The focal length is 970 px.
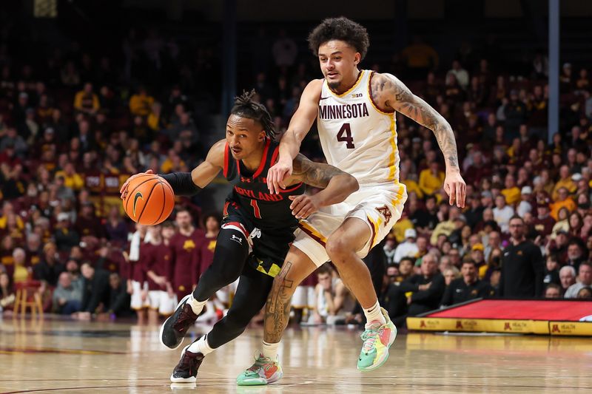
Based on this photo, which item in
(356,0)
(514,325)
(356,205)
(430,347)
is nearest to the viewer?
(356,205)

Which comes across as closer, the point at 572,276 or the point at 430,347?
the point at 430,347

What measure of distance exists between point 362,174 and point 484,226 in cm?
830

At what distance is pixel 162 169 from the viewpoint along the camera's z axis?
1864cm

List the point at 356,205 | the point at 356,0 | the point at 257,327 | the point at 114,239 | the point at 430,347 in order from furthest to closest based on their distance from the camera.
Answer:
the point at 356,0 → the point at 114,239 → the point at 257,327 → the point at 430,347 → the point at 356,205

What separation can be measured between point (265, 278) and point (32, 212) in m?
12.7

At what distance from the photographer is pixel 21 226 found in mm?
17953

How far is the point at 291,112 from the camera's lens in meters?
19.9

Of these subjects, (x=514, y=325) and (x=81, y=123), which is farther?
(x=81, y=123)

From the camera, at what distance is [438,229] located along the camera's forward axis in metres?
14.7

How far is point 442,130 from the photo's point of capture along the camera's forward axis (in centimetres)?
615

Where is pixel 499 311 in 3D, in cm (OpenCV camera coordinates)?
(240, 136, 1148)

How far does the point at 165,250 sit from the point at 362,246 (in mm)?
9998

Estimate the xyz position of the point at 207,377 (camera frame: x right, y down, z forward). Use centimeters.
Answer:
(-60, 123, 662)

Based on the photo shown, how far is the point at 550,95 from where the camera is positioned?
16781mm

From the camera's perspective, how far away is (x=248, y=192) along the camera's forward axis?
20.5 ft

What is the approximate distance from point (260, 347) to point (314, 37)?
419 centimetres

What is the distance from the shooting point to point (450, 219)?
1471 cm

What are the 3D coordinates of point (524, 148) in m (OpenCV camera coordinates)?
(3.87, -0.82, 16.47)

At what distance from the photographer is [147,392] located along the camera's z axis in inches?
220

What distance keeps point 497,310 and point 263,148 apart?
20.3ft

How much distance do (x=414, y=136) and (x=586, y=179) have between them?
180 inches
